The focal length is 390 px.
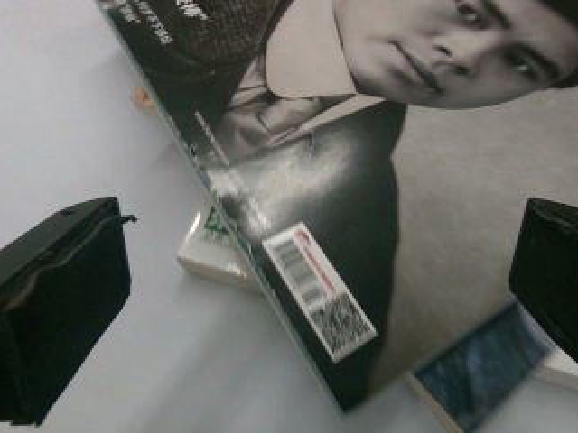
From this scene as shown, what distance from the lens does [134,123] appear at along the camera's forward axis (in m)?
0.18

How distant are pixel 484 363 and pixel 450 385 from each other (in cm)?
1.3

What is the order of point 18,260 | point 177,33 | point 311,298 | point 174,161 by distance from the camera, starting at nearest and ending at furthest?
point 18,260
point 311,298
point 177,33
point 174,161

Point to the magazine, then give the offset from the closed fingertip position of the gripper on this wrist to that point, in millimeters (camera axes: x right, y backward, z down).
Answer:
(454, 170), offset (46, -20, -23)

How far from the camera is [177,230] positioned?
160 mm

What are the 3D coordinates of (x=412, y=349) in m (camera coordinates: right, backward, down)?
(0.034, -0.106, 0.036)

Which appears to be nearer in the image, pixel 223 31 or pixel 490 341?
pixel 490 341

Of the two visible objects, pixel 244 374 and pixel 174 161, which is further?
pixel 174 161

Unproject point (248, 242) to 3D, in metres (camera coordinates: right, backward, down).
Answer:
(-0.012, -0.117, 0.008)

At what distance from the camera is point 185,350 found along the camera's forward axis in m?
0.14

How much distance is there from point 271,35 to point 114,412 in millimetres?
150

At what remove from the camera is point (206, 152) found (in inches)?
5.12

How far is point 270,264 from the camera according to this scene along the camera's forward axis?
0.11 m

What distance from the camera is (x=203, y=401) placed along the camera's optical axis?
0.435 ft

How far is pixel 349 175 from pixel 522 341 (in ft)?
0.24

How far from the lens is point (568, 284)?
0.238 feet

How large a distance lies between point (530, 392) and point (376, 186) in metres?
0.09

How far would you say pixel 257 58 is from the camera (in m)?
0.15
